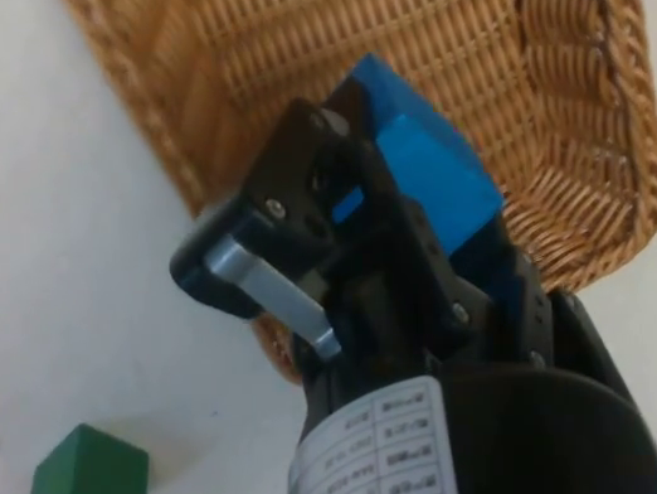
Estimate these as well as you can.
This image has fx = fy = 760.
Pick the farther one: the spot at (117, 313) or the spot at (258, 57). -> the spot at (117, 313)
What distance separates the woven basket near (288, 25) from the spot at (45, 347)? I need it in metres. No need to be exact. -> approx. 0.22 m
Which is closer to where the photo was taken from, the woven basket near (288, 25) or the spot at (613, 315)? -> the woven basket near (288, 25)
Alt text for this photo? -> A black robotic gripper holds a blue block over a woven basket.
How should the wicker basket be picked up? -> Grip its rim gently.
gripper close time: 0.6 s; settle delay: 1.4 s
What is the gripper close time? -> The gripper close time is 0.6 s.
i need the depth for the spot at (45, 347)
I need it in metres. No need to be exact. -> approx. 0.41 m
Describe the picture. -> A black gripper grasps a blue block above a brown wicker basket, with a green block on the pale surface nearby.
